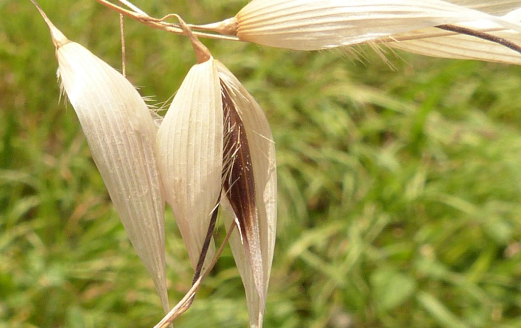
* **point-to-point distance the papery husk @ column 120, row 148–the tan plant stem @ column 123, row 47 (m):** 0.011
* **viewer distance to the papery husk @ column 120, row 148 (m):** 0.059
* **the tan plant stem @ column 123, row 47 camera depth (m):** 0.065
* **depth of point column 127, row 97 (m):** 0.059
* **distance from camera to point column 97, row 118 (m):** 0.058
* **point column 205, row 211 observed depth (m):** 0.061
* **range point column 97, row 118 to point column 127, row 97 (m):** 0.003
